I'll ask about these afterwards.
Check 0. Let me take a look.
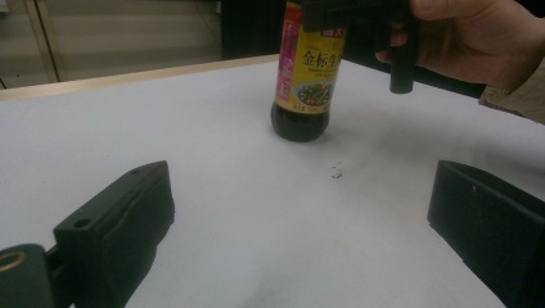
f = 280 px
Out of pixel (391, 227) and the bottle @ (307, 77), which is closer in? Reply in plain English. Measured from the camera, the closer of pixel (391, 227) and the bottle @ (307, 77) is pixel (391, 227).
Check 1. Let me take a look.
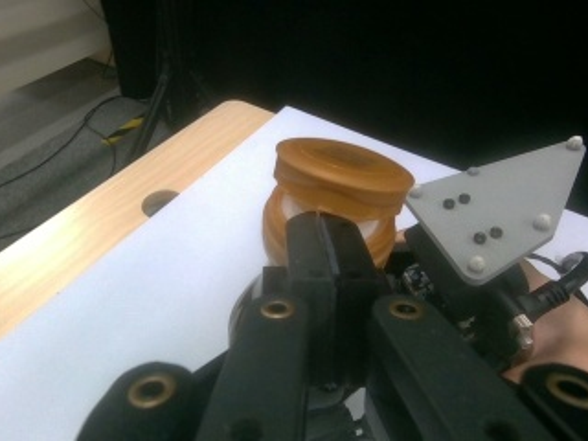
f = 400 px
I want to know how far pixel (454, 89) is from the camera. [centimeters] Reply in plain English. In camera coordinates, pixel (454, 89) has a depth of 86.8 centimetres.
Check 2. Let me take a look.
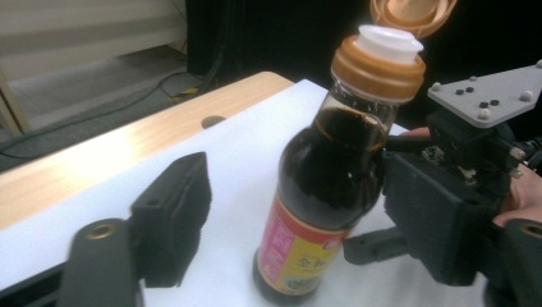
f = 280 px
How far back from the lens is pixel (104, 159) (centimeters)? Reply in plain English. Pixel (104, 159) lies at roughly 37.4 centimetres from the camera.
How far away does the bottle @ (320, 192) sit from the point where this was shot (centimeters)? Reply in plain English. Judging by eye, the bottle @ (320, 192) is 15.1 centimetres from the camera.
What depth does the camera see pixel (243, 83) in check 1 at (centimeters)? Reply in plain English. The range from the camera to pixel (243, 83) in check 1 is 125.1 centimetres.
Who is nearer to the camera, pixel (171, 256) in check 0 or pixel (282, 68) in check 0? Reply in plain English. Between pixel (171, 256) in check 0 and pixel (282, 68) in check 0, the lens is nearest to pixel (171, 256) in check 0.
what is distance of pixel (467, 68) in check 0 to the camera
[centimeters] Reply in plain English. From the lens, pixel (467, 68) in check 0 is about 25.8 centimetres away.
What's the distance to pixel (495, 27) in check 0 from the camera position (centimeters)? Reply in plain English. The range from the camera to pixel (495, 27) in check 0 is 22.1 centimetres.
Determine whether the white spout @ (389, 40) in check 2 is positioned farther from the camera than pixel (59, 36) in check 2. no
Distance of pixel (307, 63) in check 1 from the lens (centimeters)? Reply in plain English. The estimated depth of pixel (307, 63) in check 1 from the camera is 104.5 centimetres.
